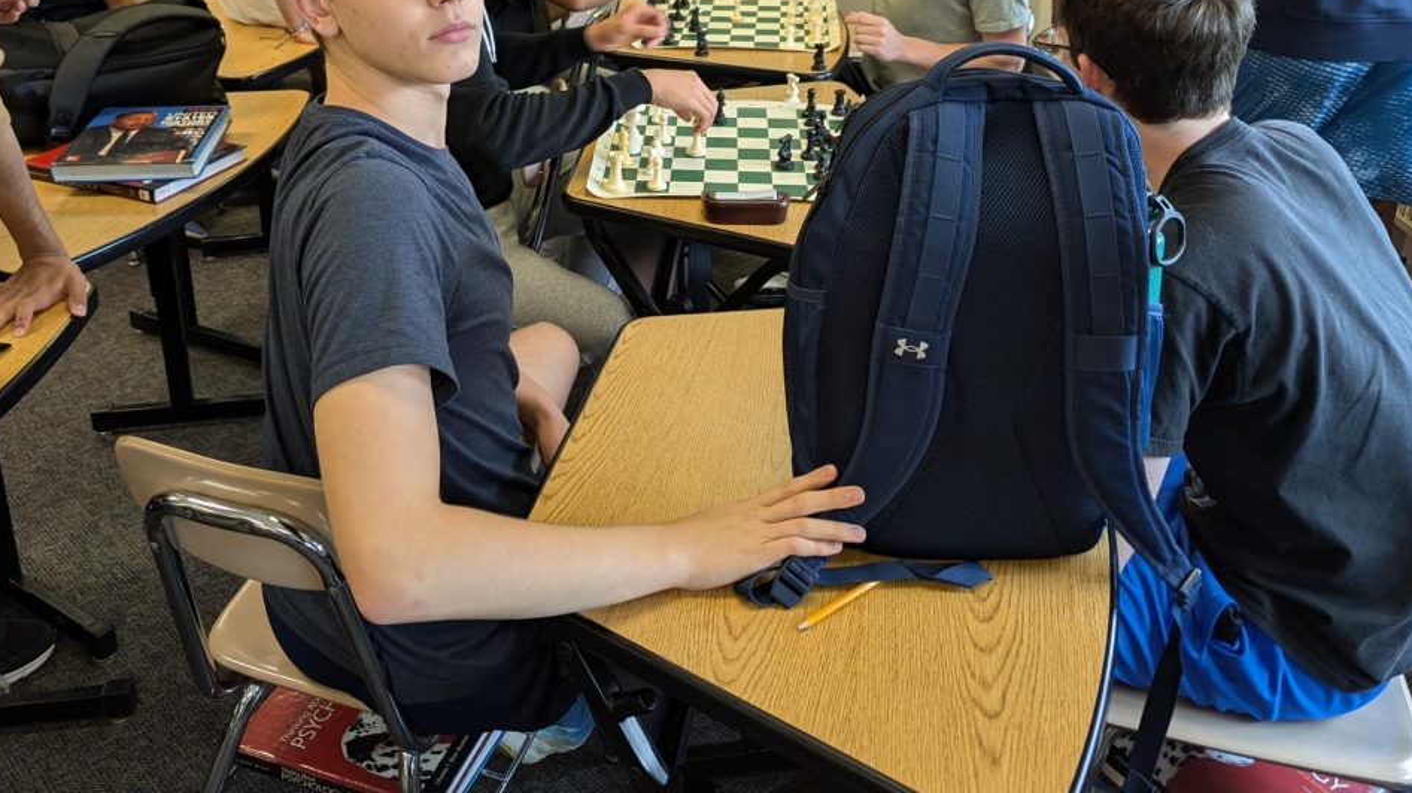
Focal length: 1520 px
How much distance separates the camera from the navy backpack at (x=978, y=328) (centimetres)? 130.1 centimetres
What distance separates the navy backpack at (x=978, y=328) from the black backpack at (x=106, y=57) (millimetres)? 1617 millimetres
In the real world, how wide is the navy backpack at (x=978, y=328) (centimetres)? 32.2 centimetres
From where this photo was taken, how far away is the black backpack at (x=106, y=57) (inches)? 95.1 inches
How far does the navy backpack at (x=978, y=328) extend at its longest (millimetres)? 460 millimetres
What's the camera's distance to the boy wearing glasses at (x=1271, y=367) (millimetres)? 1412 millimetres
